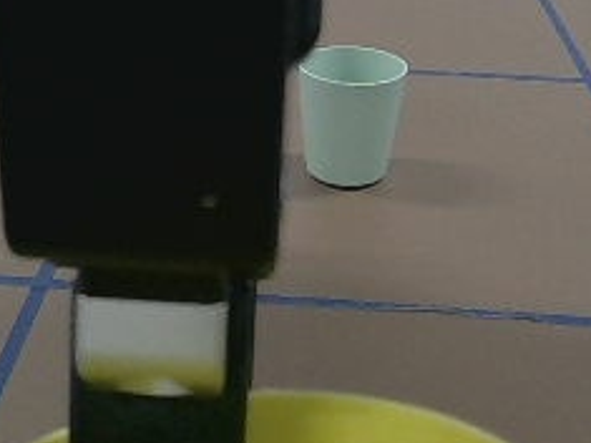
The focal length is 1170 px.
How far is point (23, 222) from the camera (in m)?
0.117
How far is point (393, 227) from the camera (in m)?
0.772
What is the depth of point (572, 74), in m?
1.040
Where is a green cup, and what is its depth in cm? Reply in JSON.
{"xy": [350, 84], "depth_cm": 79.5}
